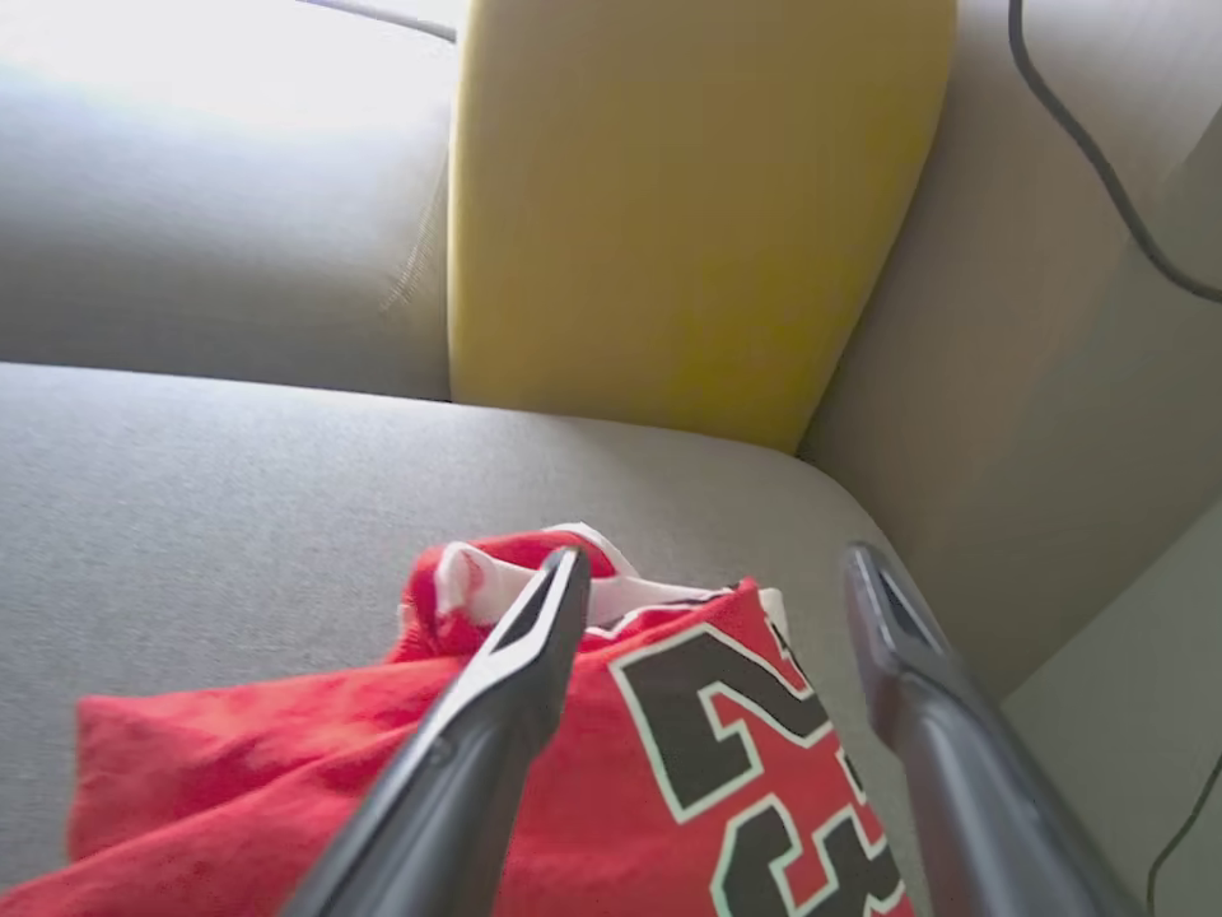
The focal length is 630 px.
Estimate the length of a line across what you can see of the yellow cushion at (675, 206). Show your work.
Actual size ~ 28.9 cm
Edges: (452, 184), (896, 228)
Size in the image = sqrt((896 - 452)**2 + (228 - 184)**2) = 446 px
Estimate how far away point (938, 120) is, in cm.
37.9
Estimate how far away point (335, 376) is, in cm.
47.1
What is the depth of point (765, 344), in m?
0.45
